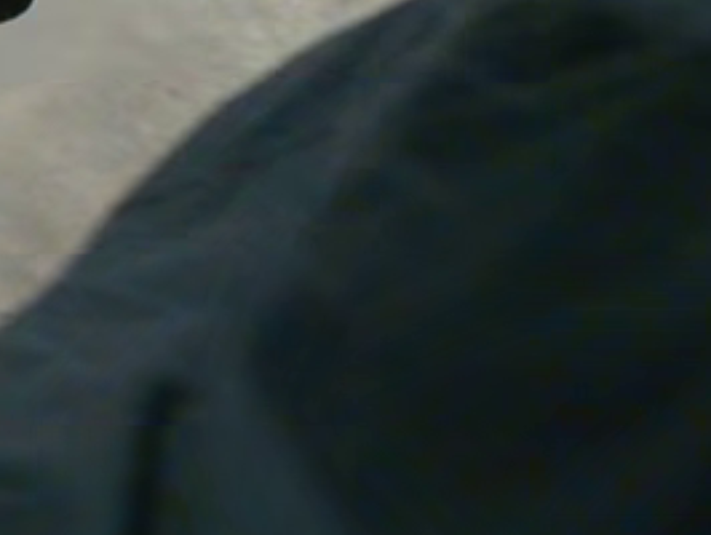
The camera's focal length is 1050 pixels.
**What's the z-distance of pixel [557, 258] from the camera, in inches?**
5.9 inches

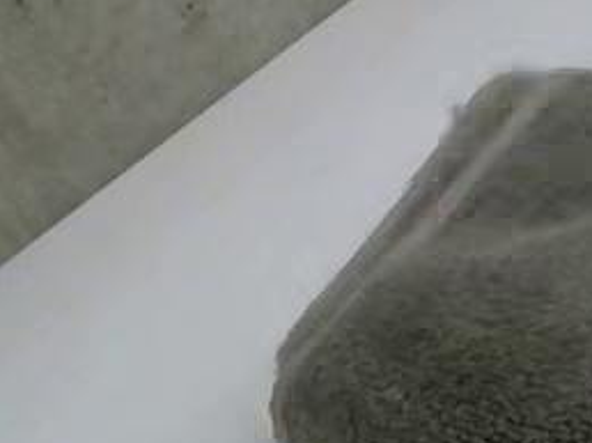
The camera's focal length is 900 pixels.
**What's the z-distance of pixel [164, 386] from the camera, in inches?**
16.2 inches

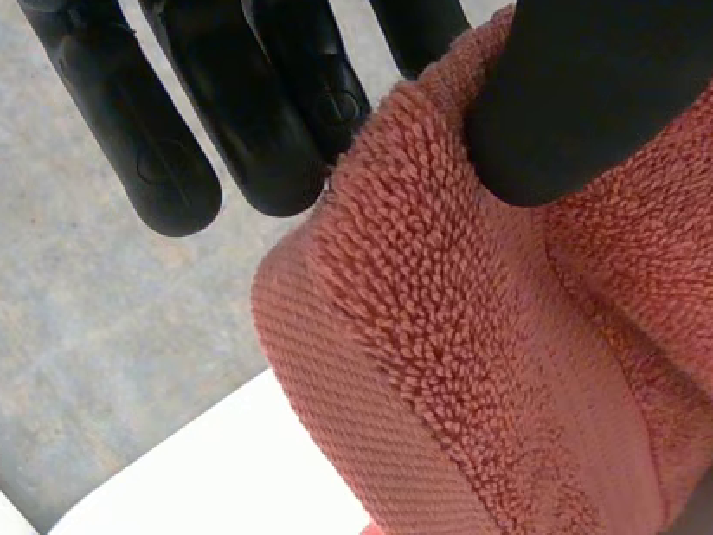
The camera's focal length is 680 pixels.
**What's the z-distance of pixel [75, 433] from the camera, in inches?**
26.0 inches

